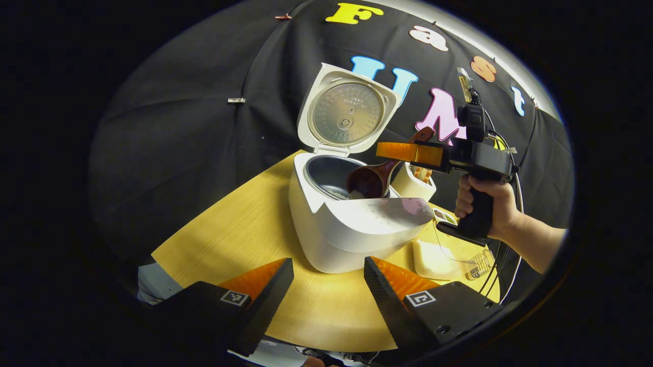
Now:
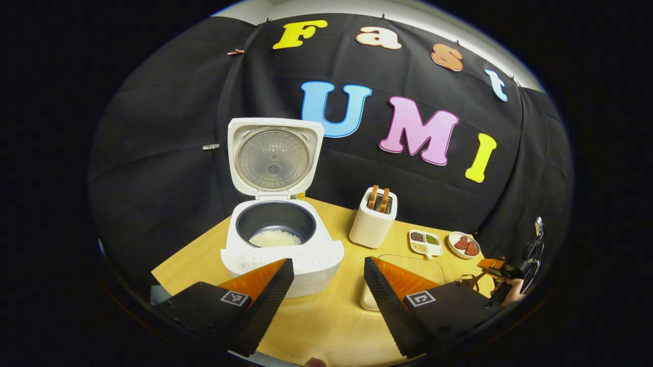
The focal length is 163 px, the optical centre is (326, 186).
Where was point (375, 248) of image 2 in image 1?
hidden
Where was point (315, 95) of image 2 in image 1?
[364, 69]
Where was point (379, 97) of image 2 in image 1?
[422, 85]
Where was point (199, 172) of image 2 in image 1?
[218, 127]
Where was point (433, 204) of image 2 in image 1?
[449, 188]
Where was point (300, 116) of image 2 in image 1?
hidden
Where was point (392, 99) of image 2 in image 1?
[433, 89]
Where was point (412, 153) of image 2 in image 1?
[441, 139]
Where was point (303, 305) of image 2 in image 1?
hidden
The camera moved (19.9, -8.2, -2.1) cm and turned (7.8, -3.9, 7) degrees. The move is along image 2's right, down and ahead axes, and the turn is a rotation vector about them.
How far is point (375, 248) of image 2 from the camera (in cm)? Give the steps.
Match in image 1: hidden, so can't triangulate
Depth ~ 52.4 cm
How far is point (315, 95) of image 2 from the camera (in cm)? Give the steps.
Match in image 1: (364, 69)
Lens distortion: too large to triangulate
Depth ~ 64.7 cm
